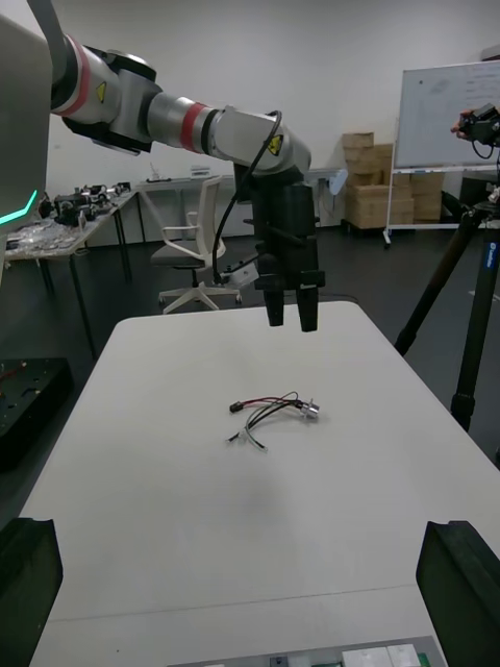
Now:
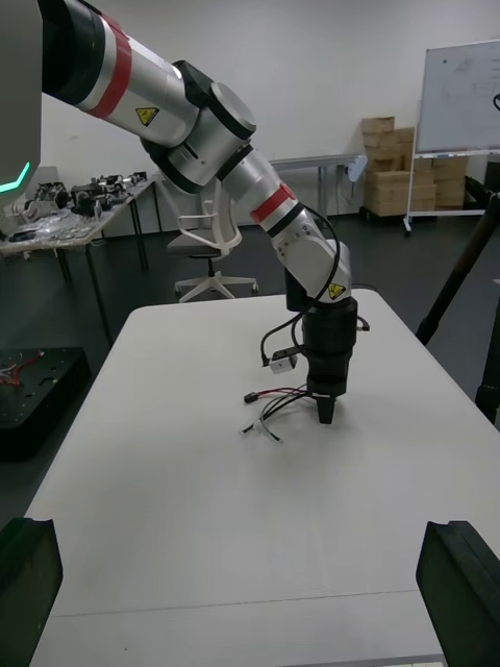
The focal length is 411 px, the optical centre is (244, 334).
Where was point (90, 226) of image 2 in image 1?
[74, 236]
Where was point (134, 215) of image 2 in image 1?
[118, 225]
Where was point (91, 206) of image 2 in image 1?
[75, 217]
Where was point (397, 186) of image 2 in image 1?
[377, 199]
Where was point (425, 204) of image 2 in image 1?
[404, 218]
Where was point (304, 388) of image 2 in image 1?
[288, 397]
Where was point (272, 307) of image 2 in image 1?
[255, 319]
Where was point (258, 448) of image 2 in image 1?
[244, 456]
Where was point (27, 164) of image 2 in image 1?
[34, 191]
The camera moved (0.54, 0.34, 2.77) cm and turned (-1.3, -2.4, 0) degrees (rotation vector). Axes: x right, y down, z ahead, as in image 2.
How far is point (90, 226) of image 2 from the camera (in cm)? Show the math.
In image 1: (74, 236)
Lens distortion: small
Corrected for the turn = (74, 236) rotated by (1.3, 2.4, 0) degrees = (93, 228)
Disparity in x = 93 - 90 = 3 px, too small to triangulate
Depth by eye: about 251.5 cm
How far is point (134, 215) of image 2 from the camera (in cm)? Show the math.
In image 1: (118, 225)
Lens distortion: small
Corrected for the turn = (118, 225) rotated by (1.3, 2.4, 0) degrees = (136, 216)
Disparity in x = 136 - 134 = 2 px, too small to triangulate
Depth by eye: about 388.6 cm
